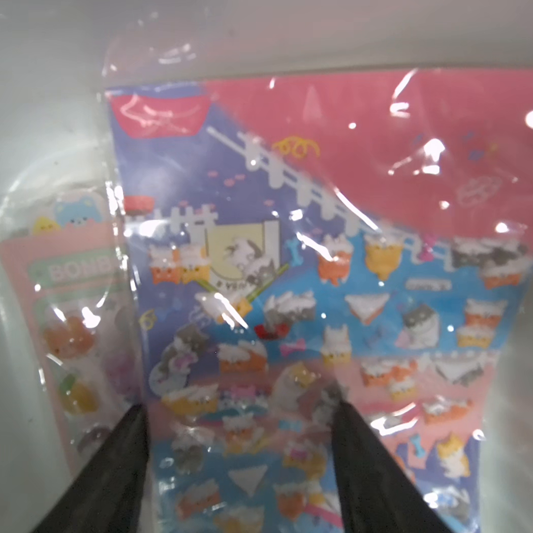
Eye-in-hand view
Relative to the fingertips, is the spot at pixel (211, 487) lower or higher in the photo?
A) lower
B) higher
A

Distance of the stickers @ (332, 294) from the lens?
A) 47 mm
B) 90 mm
B

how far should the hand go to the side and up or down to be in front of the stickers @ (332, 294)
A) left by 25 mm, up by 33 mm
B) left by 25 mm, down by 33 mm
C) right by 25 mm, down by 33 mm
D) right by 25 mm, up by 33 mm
D

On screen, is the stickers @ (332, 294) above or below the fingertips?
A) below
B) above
B

